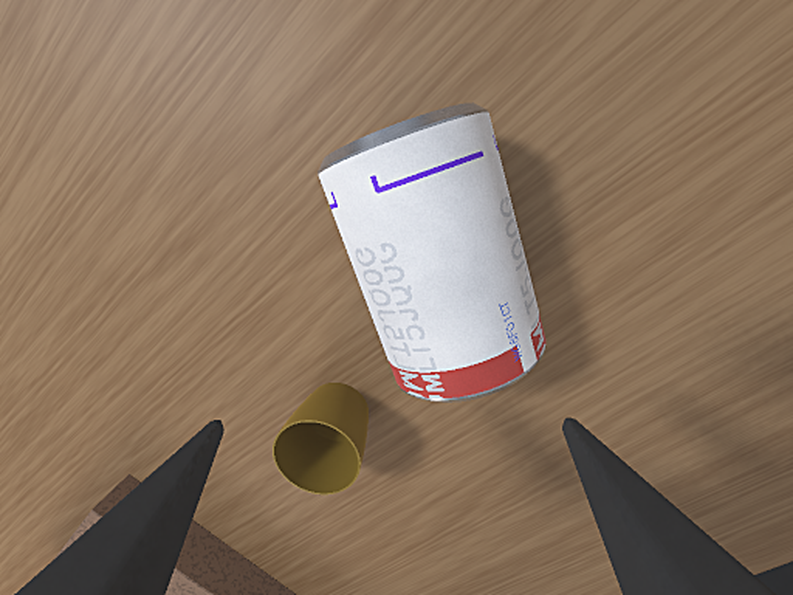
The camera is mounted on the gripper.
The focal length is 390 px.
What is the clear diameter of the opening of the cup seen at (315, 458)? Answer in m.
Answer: About 0.048 metres.
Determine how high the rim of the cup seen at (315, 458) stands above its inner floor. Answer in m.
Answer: About 0.039 metres.
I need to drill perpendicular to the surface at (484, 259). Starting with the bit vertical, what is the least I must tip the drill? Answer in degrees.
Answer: About 32 degrees.
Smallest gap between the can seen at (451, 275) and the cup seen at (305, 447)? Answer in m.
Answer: About 0.043 metres.
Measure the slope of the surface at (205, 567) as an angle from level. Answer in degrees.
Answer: About 90 degrees.
